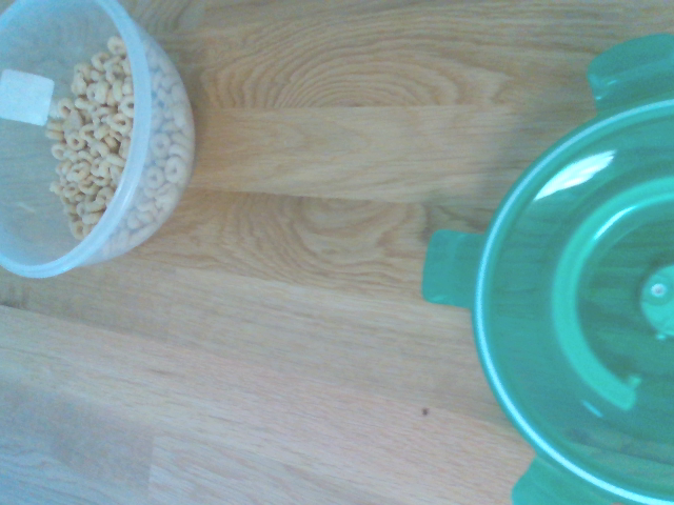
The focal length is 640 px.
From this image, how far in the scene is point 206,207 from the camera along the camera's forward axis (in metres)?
0.398

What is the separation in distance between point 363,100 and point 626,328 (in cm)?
17.3

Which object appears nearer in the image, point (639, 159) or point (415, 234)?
point (639, 159)

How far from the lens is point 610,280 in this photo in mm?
280

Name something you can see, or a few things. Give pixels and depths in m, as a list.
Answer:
- bowl [90,133]: 0.411 m

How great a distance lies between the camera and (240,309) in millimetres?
381

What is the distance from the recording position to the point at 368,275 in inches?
13.34

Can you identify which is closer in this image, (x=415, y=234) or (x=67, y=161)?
(x=415, y=234)

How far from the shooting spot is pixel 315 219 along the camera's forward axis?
0.358 metres

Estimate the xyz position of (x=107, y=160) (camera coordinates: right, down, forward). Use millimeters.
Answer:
(-144, -54, 400)

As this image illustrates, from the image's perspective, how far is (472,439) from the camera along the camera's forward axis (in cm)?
30.7

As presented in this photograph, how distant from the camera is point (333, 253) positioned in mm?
351

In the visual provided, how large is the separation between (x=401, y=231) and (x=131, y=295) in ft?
0.663

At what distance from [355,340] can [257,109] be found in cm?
15.0

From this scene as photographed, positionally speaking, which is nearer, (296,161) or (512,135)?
(512,135)

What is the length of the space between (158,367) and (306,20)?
0.234 m

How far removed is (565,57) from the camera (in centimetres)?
29.3

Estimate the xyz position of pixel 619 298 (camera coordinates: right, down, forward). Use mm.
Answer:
(121, 22, 278)
